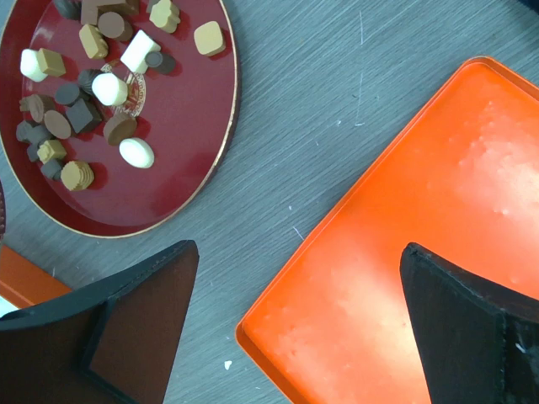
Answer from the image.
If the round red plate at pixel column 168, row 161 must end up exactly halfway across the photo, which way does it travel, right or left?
right

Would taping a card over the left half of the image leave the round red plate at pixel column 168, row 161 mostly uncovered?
no

